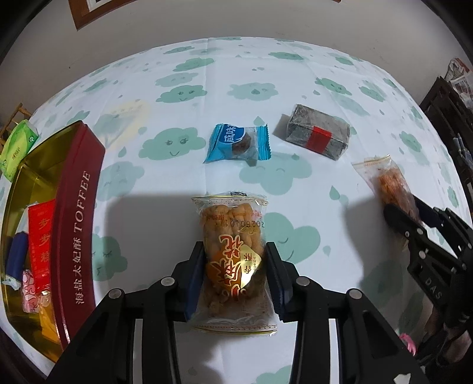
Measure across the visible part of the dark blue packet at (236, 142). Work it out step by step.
Physical size ≈ 2.7 cm
Edge pixels: (236, 126), (237, 159)
Size in the image = √((237 - 236)² + (159 - 126)²) = 33 px
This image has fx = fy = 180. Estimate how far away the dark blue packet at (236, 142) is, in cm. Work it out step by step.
Distance from the camera = focal length × physical size / size in the image = 180 × 2.7 / 33 = 14.7 cm
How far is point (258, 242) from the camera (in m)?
0.11
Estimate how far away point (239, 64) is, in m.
0.24
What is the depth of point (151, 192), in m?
0.15
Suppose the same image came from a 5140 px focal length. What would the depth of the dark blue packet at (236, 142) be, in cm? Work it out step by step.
Distance from the camera = focal length × physical size / size in the image = 5140 × 2.7 / 33 = 420.5 cm
